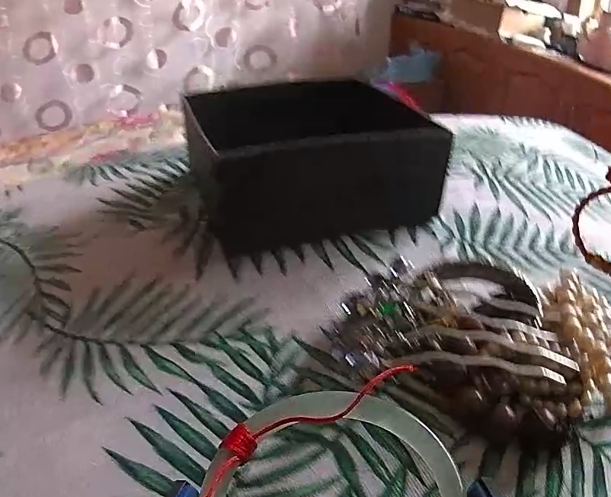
In the comparison between point (555, 241) and point (487, 91), the closer to the camera is point (555, 241).
Between point (401, 96) and point (213, 187), the one closer to the camera is point (213, 187).
Point (275, 307) sits 21cm from the camera.
The z-distance from the camera to point (486, 57) is 164cm.
The range from the camera to point (526, 123) is 47cm.
